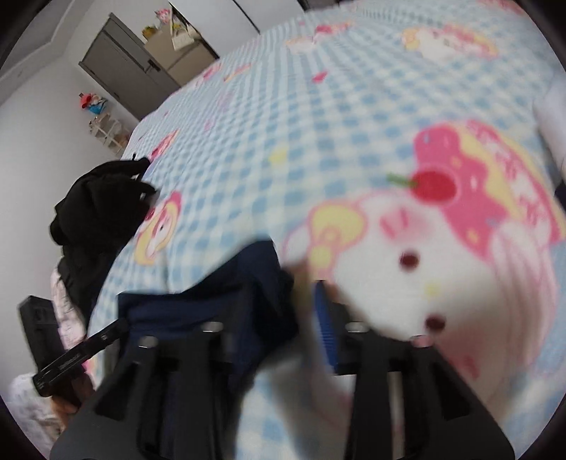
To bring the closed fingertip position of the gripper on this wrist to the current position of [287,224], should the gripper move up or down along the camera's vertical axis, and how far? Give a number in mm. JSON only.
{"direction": "up", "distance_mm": 41}

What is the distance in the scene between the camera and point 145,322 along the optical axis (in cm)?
17.5

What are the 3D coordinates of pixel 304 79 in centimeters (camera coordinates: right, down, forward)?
(3.5, -22.6, 26.9)

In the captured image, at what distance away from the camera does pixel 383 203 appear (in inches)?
4.98

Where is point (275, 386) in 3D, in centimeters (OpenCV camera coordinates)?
(-0.3, 9.1, 10.4)

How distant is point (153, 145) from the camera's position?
60.8 centimetres

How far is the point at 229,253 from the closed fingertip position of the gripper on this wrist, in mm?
62

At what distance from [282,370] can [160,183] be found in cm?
39.4

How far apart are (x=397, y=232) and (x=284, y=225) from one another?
0.079 meters

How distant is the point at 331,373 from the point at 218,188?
0.205 m

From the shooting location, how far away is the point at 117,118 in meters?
1.858

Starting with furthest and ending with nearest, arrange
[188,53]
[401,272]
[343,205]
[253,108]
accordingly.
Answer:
1. [188,53]
2. [253,108]
3. [343,205]
4. [401,272]

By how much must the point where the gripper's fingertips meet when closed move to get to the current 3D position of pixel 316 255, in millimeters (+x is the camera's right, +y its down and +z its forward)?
(20, -21, 5)

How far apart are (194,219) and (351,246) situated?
6.67 inches

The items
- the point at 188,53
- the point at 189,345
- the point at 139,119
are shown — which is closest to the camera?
the point at 189,345

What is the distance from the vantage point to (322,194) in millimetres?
153

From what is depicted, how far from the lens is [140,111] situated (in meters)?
2.132

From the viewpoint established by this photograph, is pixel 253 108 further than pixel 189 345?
Yes

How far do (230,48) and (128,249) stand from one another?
5.877 ft

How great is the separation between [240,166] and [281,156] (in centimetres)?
5.3

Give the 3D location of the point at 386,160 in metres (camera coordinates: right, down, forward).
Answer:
(0.077, -0.052, 0.142)

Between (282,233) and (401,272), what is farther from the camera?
(282,233)

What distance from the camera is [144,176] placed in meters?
0.463

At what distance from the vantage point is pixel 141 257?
0.810ft

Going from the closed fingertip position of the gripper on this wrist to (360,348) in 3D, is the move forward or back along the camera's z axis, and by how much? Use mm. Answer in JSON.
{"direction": "back", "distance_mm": 59}

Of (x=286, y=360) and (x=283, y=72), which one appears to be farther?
(x=283, y=72)

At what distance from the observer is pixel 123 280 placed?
253 mm
